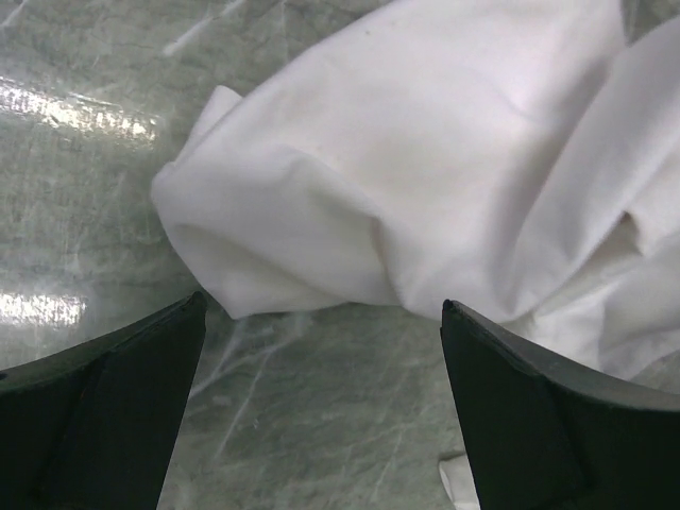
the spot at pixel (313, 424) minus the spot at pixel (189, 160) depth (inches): 3
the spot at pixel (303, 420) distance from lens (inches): 9
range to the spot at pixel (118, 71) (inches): 6
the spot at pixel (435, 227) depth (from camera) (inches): 8
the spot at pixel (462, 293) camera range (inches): 8
